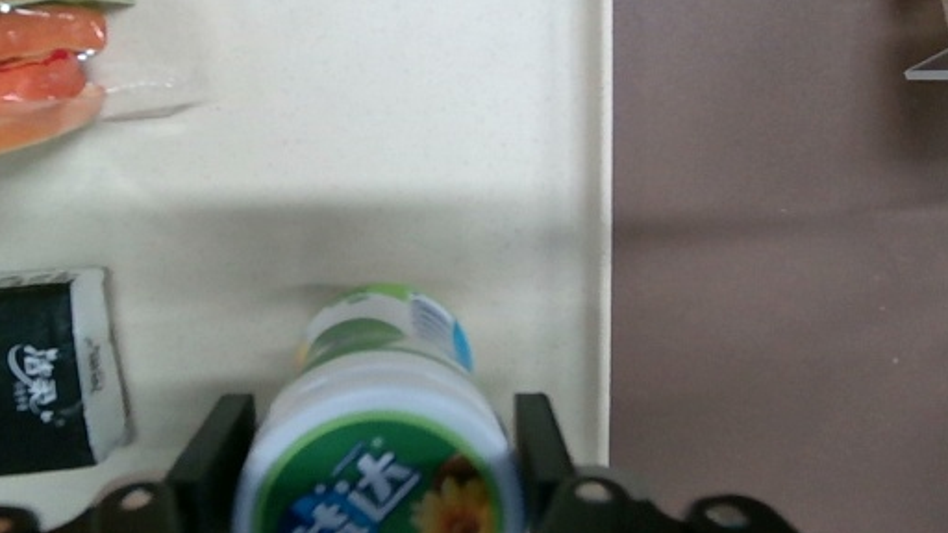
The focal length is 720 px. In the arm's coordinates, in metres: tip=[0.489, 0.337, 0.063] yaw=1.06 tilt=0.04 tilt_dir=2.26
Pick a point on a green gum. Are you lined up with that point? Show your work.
Green gum: pixel (376, 500)
Going straight down, the gripper lands at: (389, 420)
Error right in the image: about -0.001 m
Error up in the image: about -0.004 m
Image right, in the arm's axes = (cos(yaw), sin(yaw)) = (cos(1.06), sin(1.06)) = (0.489, 0.872)
Image up, in the arm's axes = (-sin(yaw), cos(yaw)) = (-0.872, 0.489)
Move = error right * image right + error up * image up = -0.001 * (0.489, 0.872) + (-0.004) * (-0.872, 0.489) = (0.003, -0.003) m
Goal = tip + move = (0.489, 0.337) + (0.003, -0.003) = (0.492, 0.334) m
Distance to move = sqrt(0.003^2 + (-0.003)^2) = 0.004 m
Lined up (within 0.02 m)? 0.004 < 0.02, so yes
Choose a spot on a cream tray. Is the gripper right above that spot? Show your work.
Cream tray: pixel (389, 63)
Going straight down, the gripper lands at: (389, 420)
Error right in the image: about -0.001 m
Error up in the image: about 0.081 m
Image right, in the arm's axes = (cos(yaw), sin(yaw)) = (cos(1.06), sin(1.06)) = (0.489, 0.872)
Image up, in the arm's axes = (-sin(yaw), cos(yaw)) = (-0.872, 0.489)
Move = error right * image right + error up * image up = -0.001 * (0.489, 0.872) + 0.081 * (-0.872, 0.489) = (-0.071, 0.039) m
Goal = tip + move = (0.489, 0.337) + (-0.071, 0.039) = (0.418, 0.376) m
Distance to move = sqrt((-0.071)^2 + 0.039^2) = 0.081 m
Lined up (within 0.02 m)? 0.081 >= 0.02, so no
